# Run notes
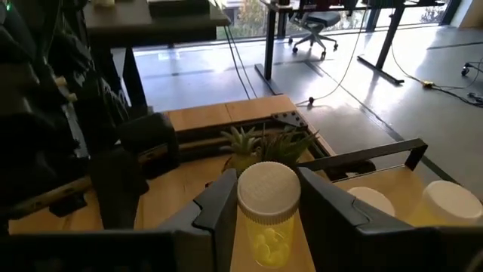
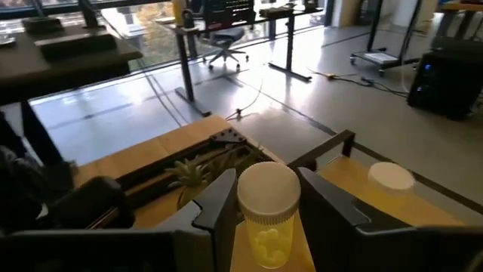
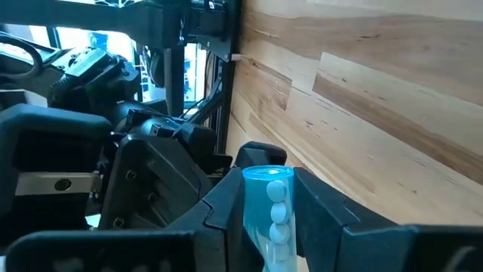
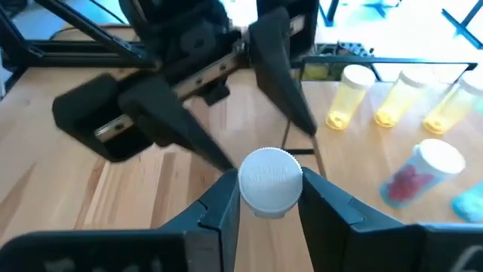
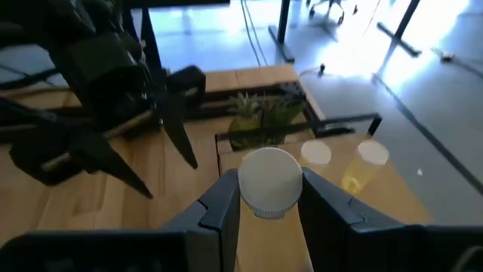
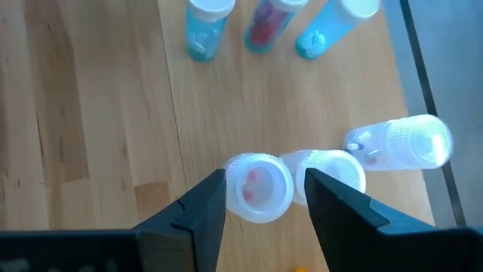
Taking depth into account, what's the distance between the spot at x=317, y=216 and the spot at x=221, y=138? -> 0.09 meters
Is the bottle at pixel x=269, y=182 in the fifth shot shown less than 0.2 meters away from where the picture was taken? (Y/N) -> Y
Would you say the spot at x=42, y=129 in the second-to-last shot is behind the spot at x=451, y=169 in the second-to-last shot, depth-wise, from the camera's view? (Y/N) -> N
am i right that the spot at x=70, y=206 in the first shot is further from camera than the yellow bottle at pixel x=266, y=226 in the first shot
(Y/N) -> Y
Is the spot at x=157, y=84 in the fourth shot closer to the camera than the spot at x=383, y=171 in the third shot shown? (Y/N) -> Y
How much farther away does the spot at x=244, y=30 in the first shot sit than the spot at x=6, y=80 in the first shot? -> 3.29 meters
